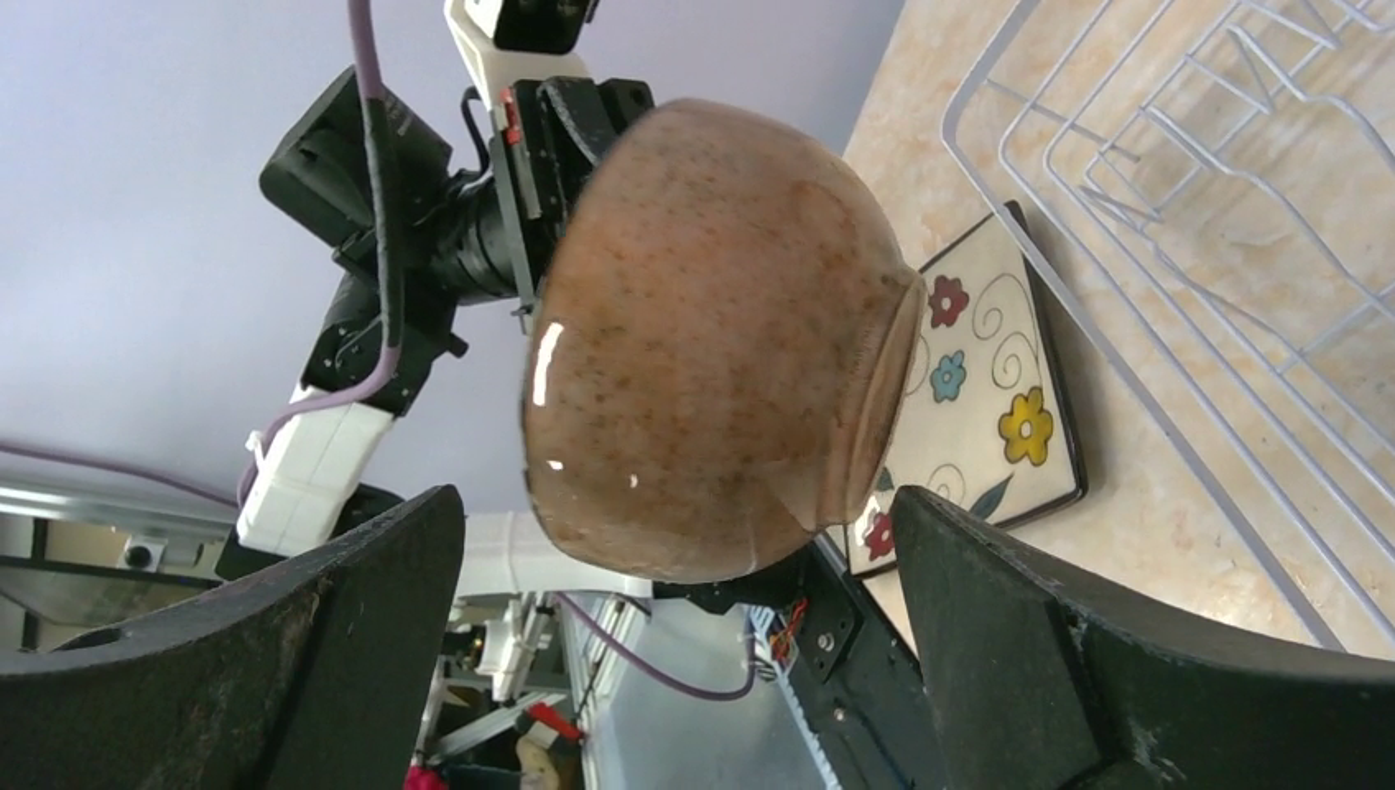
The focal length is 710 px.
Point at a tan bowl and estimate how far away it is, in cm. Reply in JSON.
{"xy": [729, 316], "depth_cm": 14.0}
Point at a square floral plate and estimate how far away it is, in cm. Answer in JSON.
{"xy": [986, 448], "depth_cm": 45.3}
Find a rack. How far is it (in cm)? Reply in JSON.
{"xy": [1188, 144], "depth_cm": 38.0}
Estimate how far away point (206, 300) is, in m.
0.697
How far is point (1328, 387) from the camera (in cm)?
29.6
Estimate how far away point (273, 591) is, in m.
0.087
